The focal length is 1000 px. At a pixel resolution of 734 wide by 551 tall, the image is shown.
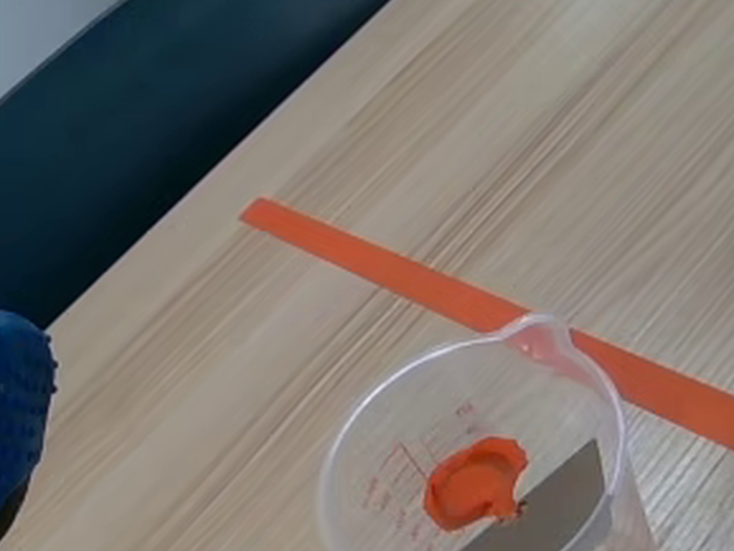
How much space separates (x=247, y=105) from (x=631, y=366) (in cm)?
39.2

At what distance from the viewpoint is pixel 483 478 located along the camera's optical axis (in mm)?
158

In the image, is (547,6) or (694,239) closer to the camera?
(694,239)

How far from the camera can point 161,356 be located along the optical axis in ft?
1.724

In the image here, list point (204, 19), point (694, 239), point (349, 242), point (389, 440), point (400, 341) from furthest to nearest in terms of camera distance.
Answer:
point (204, 19) → point (349, 242) → point (400, 341) → point (694, 239) → point (389, 440)

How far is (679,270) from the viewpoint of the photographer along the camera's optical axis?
0.410 meters

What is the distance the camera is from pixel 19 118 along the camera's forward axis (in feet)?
2.206

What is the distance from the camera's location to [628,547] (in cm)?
26.6

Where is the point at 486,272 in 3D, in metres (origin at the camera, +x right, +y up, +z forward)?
(0.055, 0.000, 0.462)

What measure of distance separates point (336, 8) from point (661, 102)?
0.957 ft

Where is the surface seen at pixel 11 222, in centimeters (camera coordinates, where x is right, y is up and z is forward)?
(-23.0, 3.4, 65.1)

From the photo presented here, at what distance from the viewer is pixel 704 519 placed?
0.327 meters

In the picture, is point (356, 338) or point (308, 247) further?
point (308, 247)

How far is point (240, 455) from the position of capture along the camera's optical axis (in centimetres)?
44.7

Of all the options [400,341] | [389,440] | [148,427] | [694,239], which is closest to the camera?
[389,440]

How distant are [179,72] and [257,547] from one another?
392 millimetres

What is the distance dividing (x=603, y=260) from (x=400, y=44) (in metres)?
0.267

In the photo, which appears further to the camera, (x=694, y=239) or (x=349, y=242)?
(x=349, y=242)

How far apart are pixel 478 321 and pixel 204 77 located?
33.9 cm

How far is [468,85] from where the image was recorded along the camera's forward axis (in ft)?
1.897

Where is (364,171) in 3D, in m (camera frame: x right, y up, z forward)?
(-0.002, 0.057, 0.564)

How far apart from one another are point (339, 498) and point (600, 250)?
0.644 feet

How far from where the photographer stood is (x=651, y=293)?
1.341 ft
